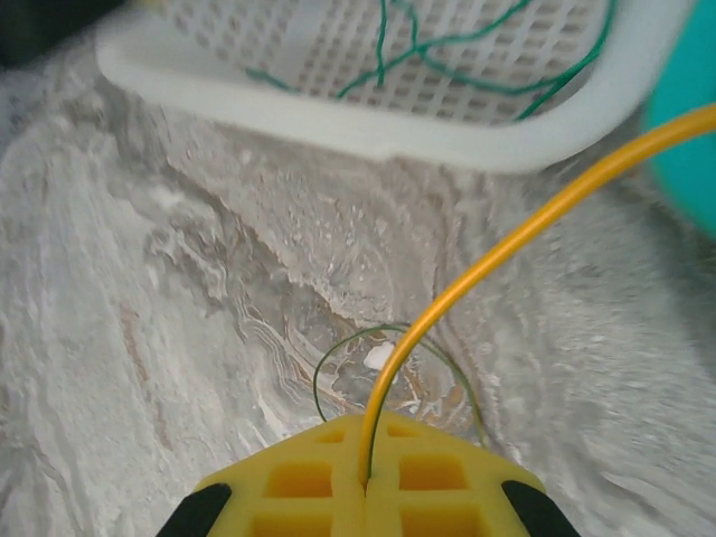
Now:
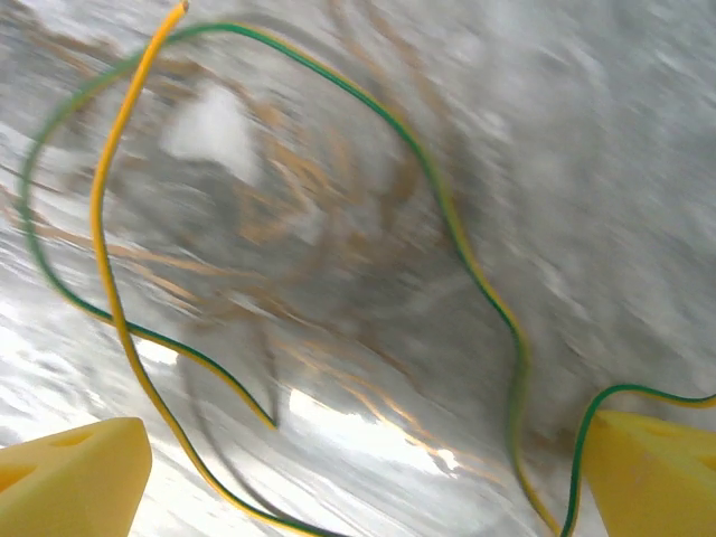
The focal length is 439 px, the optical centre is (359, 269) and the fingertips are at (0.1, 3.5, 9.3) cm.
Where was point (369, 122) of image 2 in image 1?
[444, 368]
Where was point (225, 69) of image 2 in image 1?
[393, 338]
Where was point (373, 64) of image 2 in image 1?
[448, 346]
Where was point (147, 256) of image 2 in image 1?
[344, 403]
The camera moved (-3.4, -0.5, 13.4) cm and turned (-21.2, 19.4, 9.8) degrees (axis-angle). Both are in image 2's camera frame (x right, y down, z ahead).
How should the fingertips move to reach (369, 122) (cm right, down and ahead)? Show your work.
In image 1: (444, 368)
Lens distortion: small
Corrected for the turn = (444, 368) rotated by (21.2, -19.4, -9.8) degrees = (294, 200)
Shift in y = 200 − 122 = 78 px
Pixels from centre = 200 − 269 = -69 px
Depth = (focal length × move down − pixels from centre × move ahead) ÷ shift = (439 × (-0.5) − (-69) × 13.4) ÷ 78 = (-219.5 − (-924.6)) ÷ 78 = 705.1 ÷ 78 = 9.0 cm
Right of the camera = (x − centre x) × depth ÷ focal length = (369 − 359) × 9.0 ÷ 439 = 0.2 cm
Down from the camera = (y − centre y) × depth ÷ focal length = (122 − 269) × 9.0 ÷ 439 = -3.0 cm
Offset = (right, down, depth) − fingertips = (0.2, -3.0, 9.0) − (0.1, 3.5, 9.3) = (0.1, -6.5, -0.3) cm
Between the fingers? no
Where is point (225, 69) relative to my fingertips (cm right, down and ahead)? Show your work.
In image 1: (393, 338)
Lens distortion: small
Corrected for the turn = (393, 338) rotated by (21.2, -19.4, -9.8) degrees = (237, 179)
Shift in y = 179 − 69 = 110 px
Pixels from centre = 179 − 269 = -90 px
Depth = (focal length × move down − pixels from centre × move ahead) ÷ shift = (439 × (-0.5) − (-90) × 13.4) ÷ 110 = (-219.5 − (-1206)) ÷ 110 = 986.5 ÷ 110 = 9.0 cm
Right of the camera = (x − centre x) × depth ÷ focal length = (225 − 359) × 9.0 ÷ 439 = -2.7 cm
Down from the camera = (y − centre y) × depth ÷ focal length = (69 − 269) × 9.0 ÷ 439 = -4.1 cm
Offset = (right, down, depth) − fingertips = (-2.7, -4.1, 9.0) − (0.1, 3.5, 9.3) = (-2.8, -7.6, -0.3) cm
Between the fingers? no
